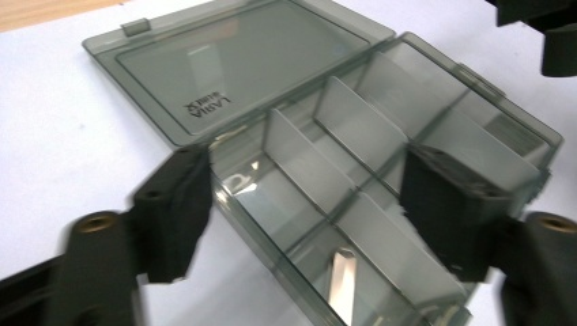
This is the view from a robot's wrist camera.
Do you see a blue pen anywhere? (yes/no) no
Let me know the depth of the spot at pixel (134, 186). Roughly is fine. 7 inches
Find the distance between the spot at pixel (413, 288) and the camera. Roughly is fine. 6 inches
What's the range from the camera to the box wall at (244, 220)? Roughly is fine. (Use absent if it's out of view.) 5 inches
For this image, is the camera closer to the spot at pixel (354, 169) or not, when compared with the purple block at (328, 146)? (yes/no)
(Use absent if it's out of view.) absent
